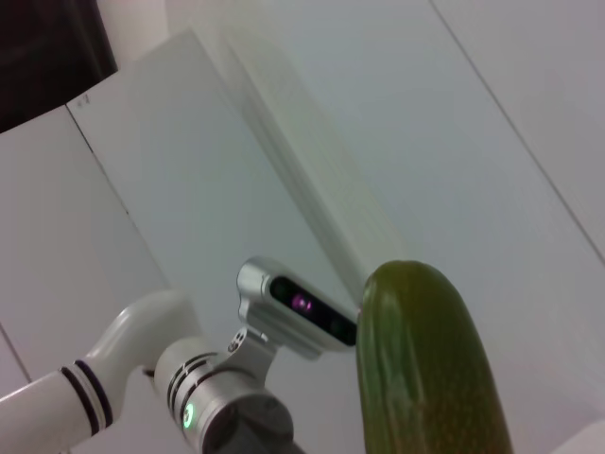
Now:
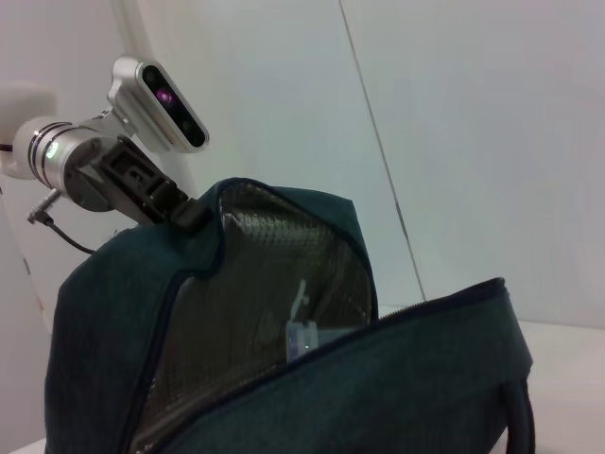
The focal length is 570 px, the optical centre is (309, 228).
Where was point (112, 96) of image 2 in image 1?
[242, 315]
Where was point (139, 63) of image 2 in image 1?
[265, 277]
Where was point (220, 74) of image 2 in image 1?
[369, 178]
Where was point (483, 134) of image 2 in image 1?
out of view
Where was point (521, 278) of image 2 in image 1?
out of view
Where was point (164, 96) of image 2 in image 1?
[301, 303]
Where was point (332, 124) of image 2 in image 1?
[513, 220]
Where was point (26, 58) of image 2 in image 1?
[191, 202]
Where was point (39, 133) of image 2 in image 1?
[177, 382]
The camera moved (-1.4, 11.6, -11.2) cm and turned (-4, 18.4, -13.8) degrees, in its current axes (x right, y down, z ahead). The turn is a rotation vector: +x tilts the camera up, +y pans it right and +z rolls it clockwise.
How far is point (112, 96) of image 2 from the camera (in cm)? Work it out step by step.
Match in image 1: (242, 315)
Lens distortion: small
Without the rotation = (242, 315) rotated by (4, -18.4, 13.8) degrees = (28, 238)
Parallax in y = 238 - 96 = 142 px
Pixels from centre = 238 - 228 = 10 px
Depth = (focal length · move down - pixels from centre · move ahead) / parallax = (570 · 11.6 - 10 · (-11.2)) / 142 = (6612 - (-112)) / 142 = 6724 / 142 = 47.4 cm
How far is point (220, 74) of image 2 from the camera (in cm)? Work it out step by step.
Match in image 1: (369, 178)
Lens distortion: small
Without the rotation = (369, 178) rotated by (4, -18.4, 13.8) degrees = (201, 130)
Parallax in y = 130 - 74 = 56 px
Pixels from centre = 130 - 228 = -98 px
Depth = (focal length · move down - pixels from centre · move ahead) / parallax = (570 · 11.6 - (-98) · (-11.2)) / 56 = (6612 - 1097.6) / 56 = 5514.4 / 56 = 98.5 cm
